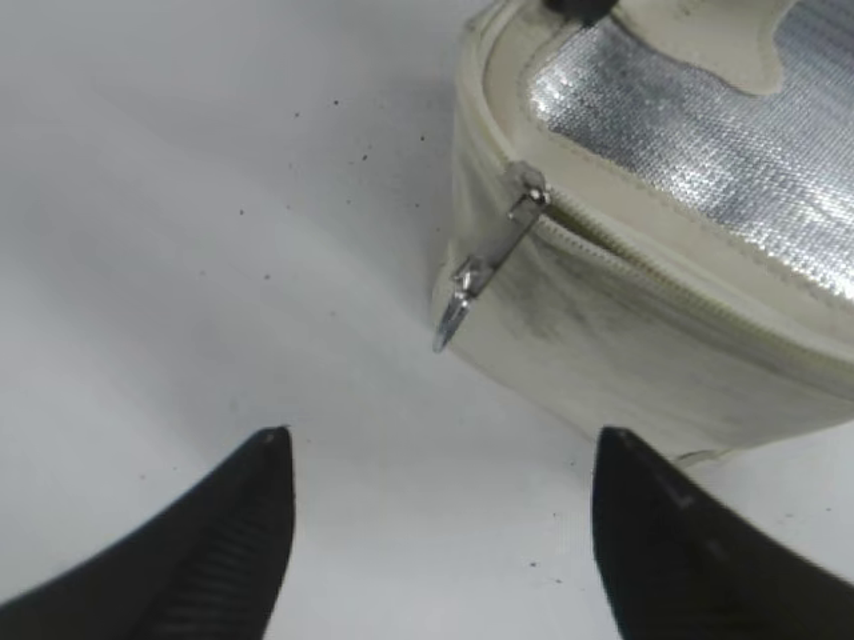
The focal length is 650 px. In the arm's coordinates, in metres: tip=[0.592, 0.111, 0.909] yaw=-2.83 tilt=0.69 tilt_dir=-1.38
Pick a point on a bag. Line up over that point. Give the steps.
Bag: pixel (647, 274)
Going straight down, the gripper lands at: (397, 502)
Offset right in the picture ≈ 0.049 m
Offset up in the picture ≈ 0.049 m
Picture right, in the arm's axes = (cos(yaw), sin(yaw)) = (cos(-2.83), sin(-2.83)) = (-0.952, -0.307)
Picture up, in the arm's axes = (-sin(yaw), cos(yaw)) = (0.307, -0.952)
Move = offset right · picture right + offset up · picture up = 0.049 · (-0.952, -0.307) + 0.049 · (0.307, -0.952) = (-0.032, -0.062) m
New position = tip + move = (0.592, 0.111) + (-0.032, -0.062) = (0.560, 0.049) m
Length of the move = √((-0.032)² + (-0.062)²) = 0.070 m
Lined up to begin with (within 0.02 m)? 0.070 ≥ 0.02, so no
